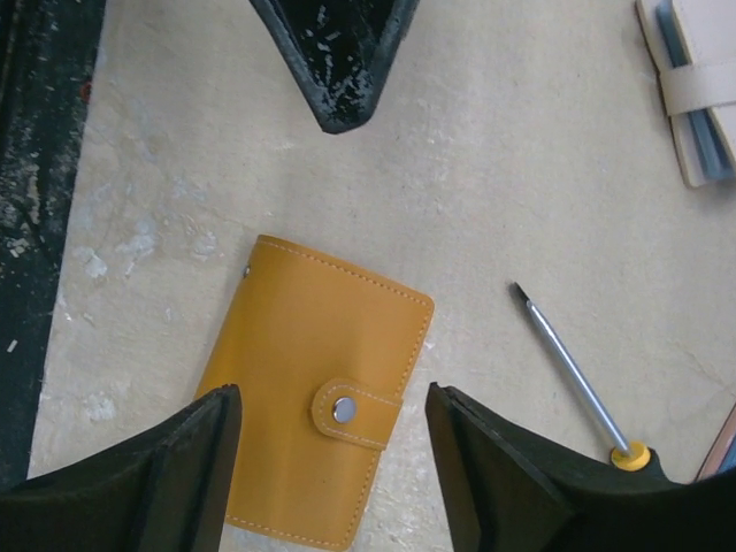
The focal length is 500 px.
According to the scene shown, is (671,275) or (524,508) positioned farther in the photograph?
(671,275)

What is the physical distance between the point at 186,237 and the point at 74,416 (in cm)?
8.3

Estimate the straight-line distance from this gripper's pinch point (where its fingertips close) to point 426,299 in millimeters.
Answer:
64

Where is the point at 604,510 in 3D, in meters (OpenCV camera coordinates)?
(0.025, 0.025, 0.053)

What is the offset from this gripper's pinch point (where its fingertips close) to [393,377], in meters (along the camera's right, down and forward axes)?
(0.020, 0.011, 0.047)

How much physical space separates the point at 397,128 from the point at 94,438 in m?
0.18

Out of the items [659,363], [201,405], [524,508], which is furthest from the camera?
[659,363]

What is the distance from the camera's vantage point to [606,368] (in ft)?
0.84

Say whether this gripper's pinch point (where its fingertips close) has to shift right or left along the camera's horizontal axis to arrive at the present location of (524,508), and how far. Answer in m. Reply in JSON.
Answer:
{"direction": "right", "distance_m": 0.033}

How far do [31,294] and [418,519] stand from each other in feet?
0.64

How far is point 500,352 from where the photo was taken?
240 millimetres

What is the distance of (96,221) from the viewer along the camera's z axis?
0.19 metres

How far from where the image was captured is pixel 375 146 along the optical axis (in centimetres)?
22.6

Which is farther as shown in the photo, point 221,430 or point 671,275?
point 671,275

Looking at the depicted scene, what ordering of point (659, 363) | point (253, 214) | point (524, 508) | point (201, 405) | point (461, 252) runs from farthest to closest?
point (659, 363), point (461, 252), point (253, 214), point (201, 405), point (524, 508)

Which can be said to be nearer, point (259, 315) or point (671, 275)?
point (259, 315)

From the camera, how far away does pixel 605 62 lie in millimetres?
262

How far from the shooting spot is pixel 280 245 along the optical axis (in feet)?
0.62

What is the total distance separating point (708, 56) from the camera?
0.25 meters

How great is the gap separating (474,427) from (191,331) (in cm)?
13.7

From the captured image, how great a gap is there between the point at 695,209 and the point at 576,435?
0.449 ft

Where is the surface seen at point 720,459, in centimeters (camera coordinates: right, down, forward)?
(18.4, 9.6, 26.8)

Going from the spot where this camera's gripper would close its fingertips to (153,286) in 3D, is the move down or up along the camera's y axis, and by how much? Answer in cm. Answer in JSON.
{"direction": "up", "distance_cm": 2.4}

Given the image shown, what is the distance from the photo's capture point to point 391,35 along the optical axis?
105 mm

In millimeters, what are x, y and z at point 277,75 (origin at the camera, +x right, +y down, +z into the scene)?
(-39, -87, 215)

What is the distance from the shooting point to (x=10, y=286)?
19.8 centimetres

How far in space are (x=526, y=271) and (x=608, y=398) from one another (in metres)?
0.08
